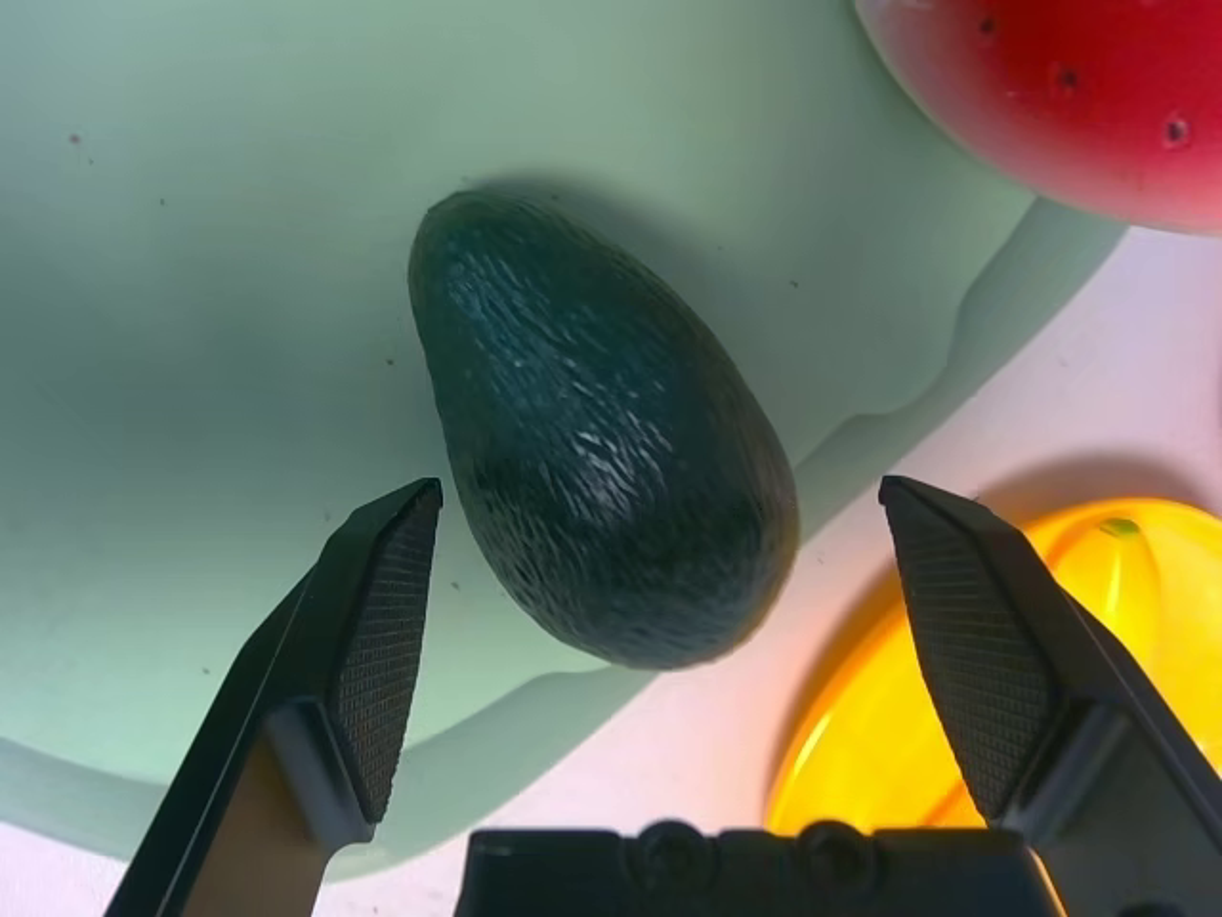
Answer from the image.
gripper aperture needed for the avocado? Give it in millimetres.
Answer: About 55 mm.
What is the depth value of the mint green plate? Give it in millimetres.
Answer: About 134 mm.
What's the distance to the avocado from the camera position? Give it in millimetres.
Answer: About 121 mm.
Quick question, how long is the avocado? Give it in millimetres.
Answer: About 99 mm.
